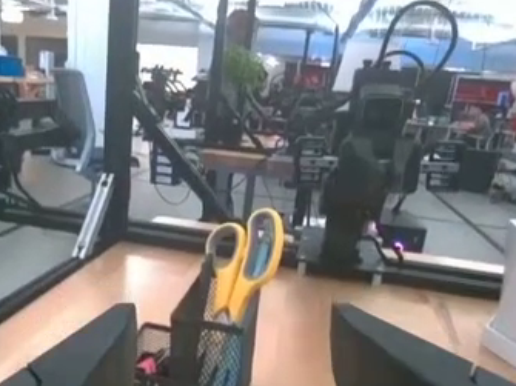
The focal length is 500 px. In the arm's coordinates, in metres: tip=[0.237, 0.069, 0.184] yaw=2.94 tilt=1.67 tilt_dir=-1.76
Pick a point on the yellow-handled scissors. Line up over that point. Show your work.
Yellow-handled scissors: at (242, 271)
Spot straight below the gripper: below the picture
Error right in the picture: about 0.033 m
Error up in the picture: about 0.258 m
Picture right, in the arm's axes = (cos(yaw), sin(yaw)) = (cos(2.94), sin(2.94)) = (-0.980, 0.200)
Picture up, in the arm's axes = (-sin(yaw), cos(yaw)) = (-0.200, -0.980)
Move = error right * picture right + error up * picture up = 0.033 * (-0.980, 0.200) + 0.258 * (-0.200, -0.980) = (-0.084, -0.246) m
Target = tip + move = (0.237, 0.069) + (-0.084, -0.246) = (0.153, -0.177) m
Length of the move = sqrt((-0.084)^2 + (-0.246)^2) = 0.260 m
Already lined up (within 0.02 m)? 0.260 >= 0.02, so no
